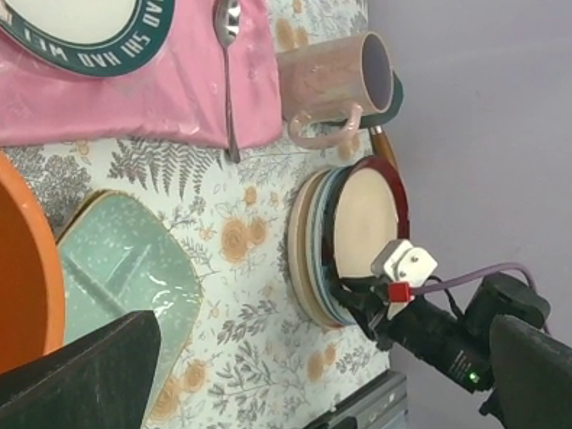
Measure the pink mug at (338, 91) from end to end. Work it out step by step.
Physical size ≈ 13.1 cm
Edge pixels: (283, 104), (393, 79)
Apparent size = √((393 - 283)² + (104 - 79)²) = 113 px
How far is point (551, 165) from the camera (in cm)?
81.5
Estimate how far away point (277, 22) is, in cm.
65.7
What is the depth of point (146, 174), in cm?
47.9
